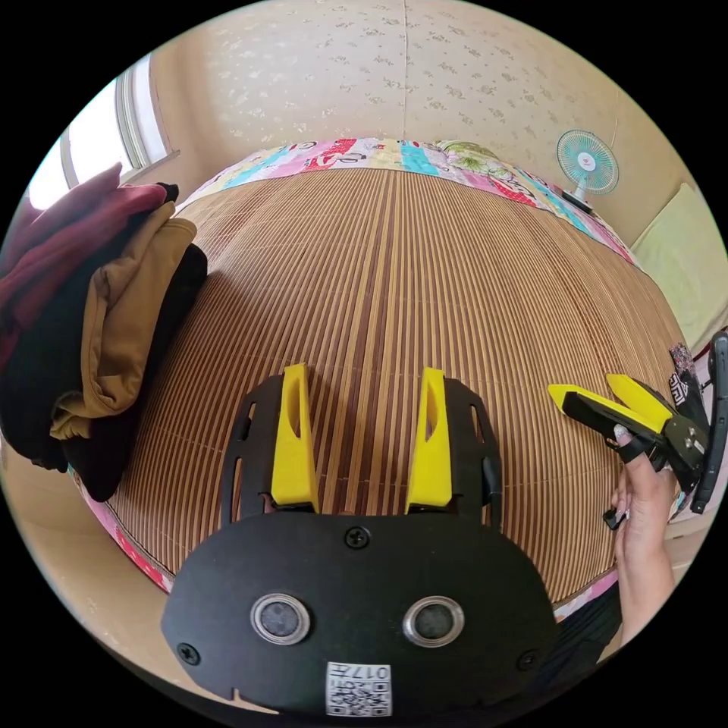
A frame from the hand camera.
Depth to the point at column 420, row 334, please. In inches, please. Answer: About 7.8 in from the camera.
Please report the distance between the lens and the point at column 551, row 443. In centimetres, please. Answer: Maybe 14.4 cm.
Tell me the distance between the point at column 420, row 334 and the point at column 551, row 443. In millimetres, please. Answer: That's roughly 163 mm.
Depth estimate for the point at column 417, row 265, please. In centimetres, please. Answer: Maybe 24.5 cm.
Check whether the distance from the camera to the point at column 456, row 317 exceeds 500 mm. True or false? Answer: false
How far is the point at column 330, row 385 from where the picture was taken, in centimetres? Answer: Maybe 17.4 cm.
